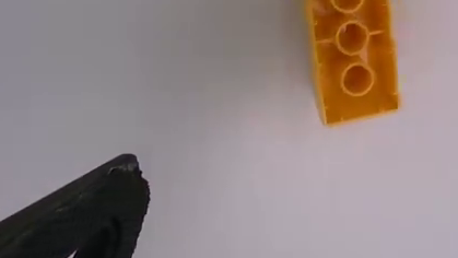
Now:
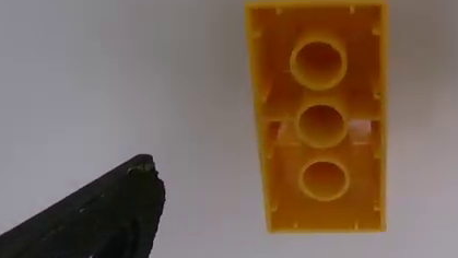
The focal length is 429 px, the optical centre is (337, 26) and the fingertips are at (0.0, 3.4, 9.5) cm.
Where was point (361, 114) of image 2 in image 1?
[376, 28]
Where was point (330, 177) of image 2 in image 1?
[361, 78]
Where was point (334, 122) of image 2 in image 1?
[360, 35]
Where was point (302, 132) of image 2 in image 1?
[340, 45]
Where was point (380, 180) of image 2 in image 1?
[393, 73]
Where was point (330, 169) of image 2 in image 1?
[361, 72]
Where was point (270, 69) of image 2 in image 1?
[318, 2]
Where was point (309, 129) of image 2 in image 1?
[345, 42]
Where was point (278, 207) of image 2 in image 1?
[328, 106]
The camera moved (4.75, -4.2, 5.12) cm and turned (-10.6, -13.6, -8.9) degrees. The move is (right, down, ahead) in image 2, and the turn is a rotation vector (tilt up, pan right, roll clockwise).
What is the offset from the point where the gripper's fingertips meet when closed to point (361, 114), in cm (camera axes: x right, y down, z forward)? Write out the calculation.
Same point in image 1: (376, 28)
Lens distortion: small
With the camera's turn undone = (376, 28) rotated by (10.6, 13.6, 8.9) degrees = (490, -39)
Parallax in y = -39 − 114 = -153 px
Pixels from centre = -39 − 26 = -65 px
Depth = (focal length × move down − pixels from centre × move ahead) / parallax = (429 × (-4.2) − (-65) × 5.12) / (-153) = (-1801.8 − (-332.8)) / (-153) = -1469 / (-153) = 9.6 cm
Right of the camera = (x − centre x) × depth / focal length = (361 − 337) × 9.6 / 429 = 0.5 cm
Down from the camera = (y − centre y) × depth / focal length = (114 − 26) × 9.6 / 429 = 2.0 cm
Offset = (right, down, depth) − fingertips = (0.5, 2.0, 9.6) − (0.0, 3.4, 9.5) = (0.5, -1.4, 0.1) cm
Would closing now pinch that exact spot? maybe
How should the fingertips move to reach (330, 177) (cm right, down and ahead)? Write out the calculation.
Same point in image 1: (361, 78)
Lens distortion: small
With the camera's turn undone = (361, 78) rotated by (10.6, 13.6, 8.9) degrees = (463, 10)
Parallax in y = 10 − 177 = -167 px
Pixels from centre = 10 − 26 = -16 px
Depth = (focal length × move down − pixels from centre × move ahead) / parallax = (429 × (-4.2) − (-16) × 5.12) / (-167) = (-1801.8 − (-81.92)) / (-167) = -1719.88 / (-167) = 10.3 cm
Right of the camera = (x − centre x) × depth / focal length = (330 − 337) × 10.3 / 429 = -0.2 cm
Down from the camera = (y − centre y) × depth / focal length = (177 − 26) × 10.3 / 429 = 3.6 cm
Offset = (right, down, depth) − fingertips = (-0.2, 3.6, 10.3) − (0.0, 3.4, 9.5) = (-0.2, 0.2, 0.8) cm
Would closing now pinch that exact spot? maybe
